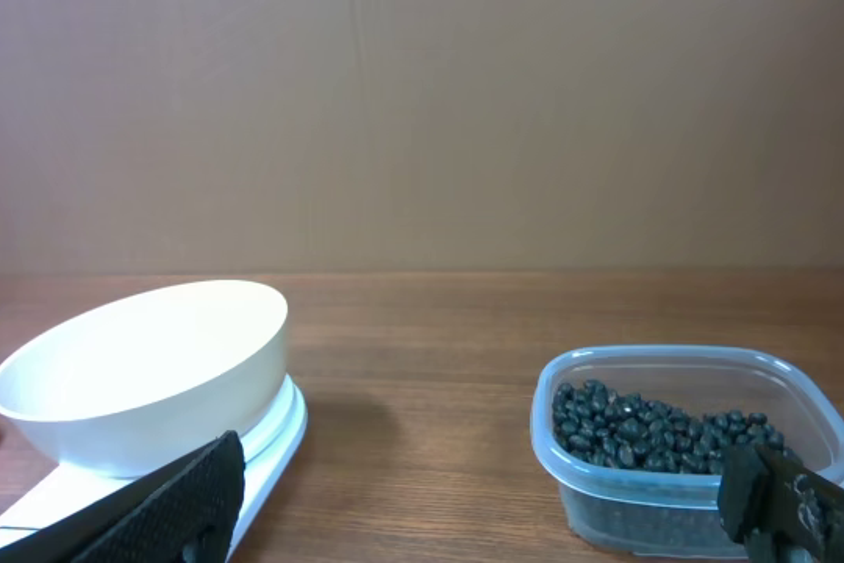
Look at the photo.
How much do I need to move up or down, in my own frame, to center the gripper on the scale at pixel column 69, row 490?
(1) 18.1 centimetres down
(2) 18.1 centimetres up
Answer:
1
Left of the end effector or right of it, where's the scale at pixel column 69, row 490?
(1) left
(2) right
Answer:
1
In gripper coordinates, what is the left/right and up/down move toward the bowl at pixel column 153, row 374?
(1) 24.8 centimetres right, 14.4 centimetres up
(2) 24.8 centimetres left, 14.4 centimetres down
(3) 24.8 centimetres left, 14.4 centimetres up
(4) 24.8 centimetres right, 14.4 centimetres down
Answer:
2
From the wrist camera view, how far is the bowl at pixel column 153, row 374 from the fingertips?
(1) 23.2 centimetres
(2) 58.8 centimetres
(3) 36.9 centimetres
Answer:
3
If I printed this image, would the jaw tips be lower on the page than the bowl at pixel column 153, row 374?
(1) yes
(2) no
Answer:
1
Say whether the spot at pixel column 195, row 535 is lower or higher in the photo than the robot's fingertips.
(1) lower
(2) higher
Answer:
1
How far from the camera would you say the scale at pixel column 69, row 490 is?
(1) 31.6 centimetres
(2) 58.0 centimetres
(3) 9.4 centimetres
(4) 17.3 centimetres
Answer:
1
